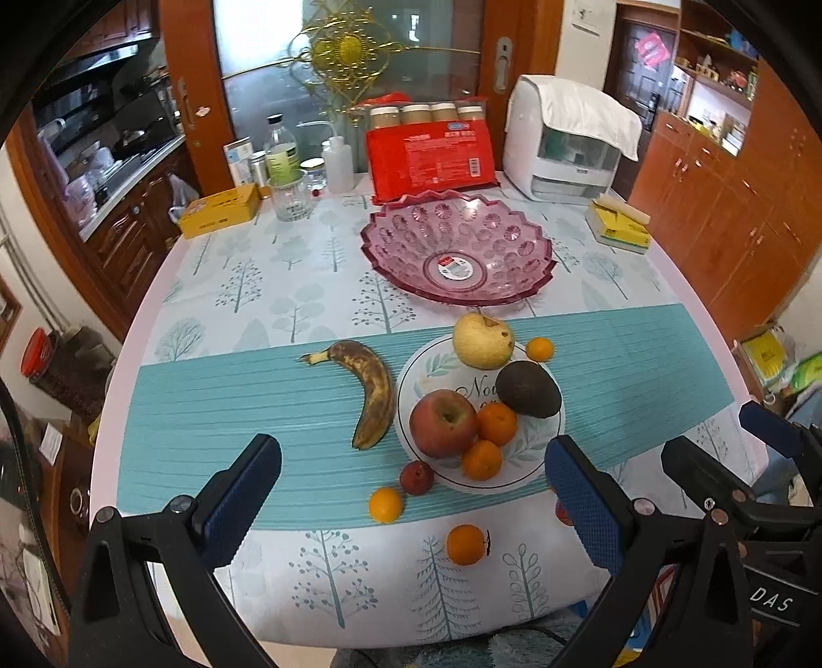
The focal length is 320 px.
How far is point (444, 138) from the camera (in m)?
0.53
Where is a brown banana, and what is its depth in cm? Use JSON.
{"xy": [373, 391], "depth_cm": 32.7}
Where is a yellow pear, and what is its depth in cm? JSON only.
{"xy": [483, 339], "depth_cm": 33.5}
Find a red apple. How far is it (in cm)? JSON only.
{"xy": [443, 422], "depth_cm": 27.8}
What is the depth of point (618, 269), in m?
0.50
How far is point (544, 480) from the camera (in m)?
0.30
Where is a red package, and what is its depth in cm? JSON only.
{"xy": [432, 159], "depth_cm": 54.3}
